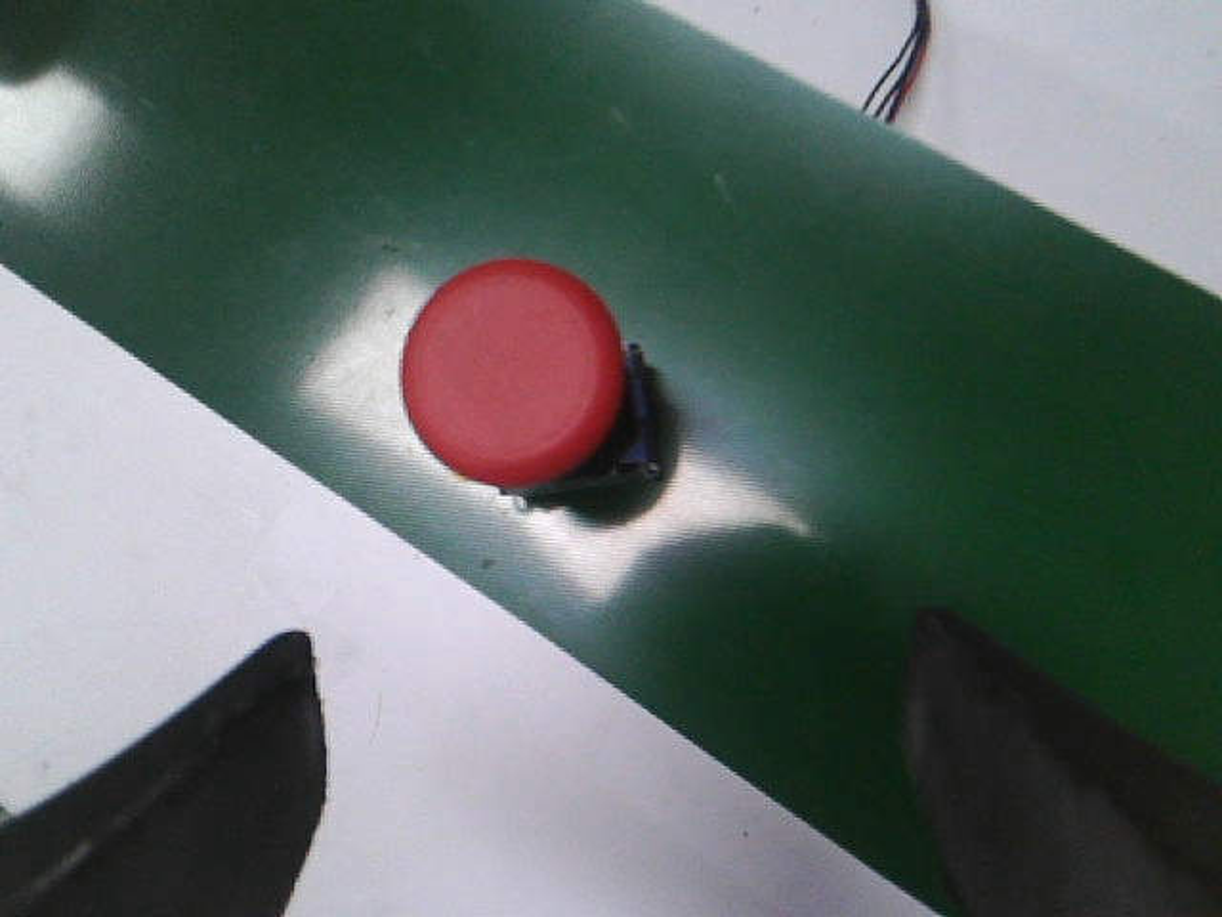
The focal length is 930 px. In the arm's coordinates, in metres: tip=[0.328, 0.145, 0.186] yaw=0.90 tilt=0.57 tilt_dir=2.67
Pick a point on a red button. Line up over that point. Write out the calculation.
Red button: pixel (516, 352)
Where the gripper would land: (675, 660)
Offset right in the picture ≈ -0.017 m
Offset up in the picture ≈ 0.050 m
Picture right, in the arm's axes = (cos(yaw), sin(yaw)) = (cos(0.90), sin(0.90)) = (0.622, 0.783)
Picture up, in the arm's axes = (-sin(yaw), cos(yaw)) = (-0.783, 0.622)
Move = offset right × picture right + offset up × picture up = -0.017 × (0.622, 0.783) + 0.050 × (-0.783, 0.622) = (-0.050, 0.018) m
Target = tip + move = (0.328, 0.145) + (-0.050, 0.018) = (0.278, 0.163) m
Distance to move = √((-0.050)² + 0.018²) = 0.053 m
Already lined up (within 0.02 m)? 0.053 ≥ 0.02, so no
